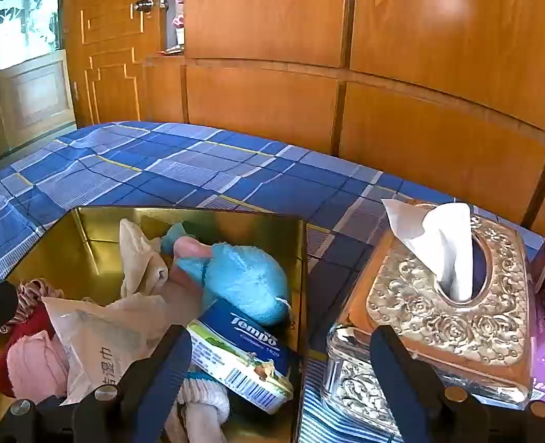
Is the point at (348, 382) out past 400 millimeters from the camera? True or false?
false

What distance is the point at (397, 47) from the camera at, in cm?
I'd estimate 43.4 centimeters.

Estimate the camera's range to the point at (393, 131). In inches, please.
The point at (393, 131) sits about 20.0 inches away.

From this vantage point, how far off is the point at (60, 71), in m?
2.685 meters or so.

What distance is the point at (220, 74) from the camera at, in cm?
64.0 centimeters from the camera.

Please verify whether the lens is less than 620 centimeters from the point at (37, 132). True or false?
true

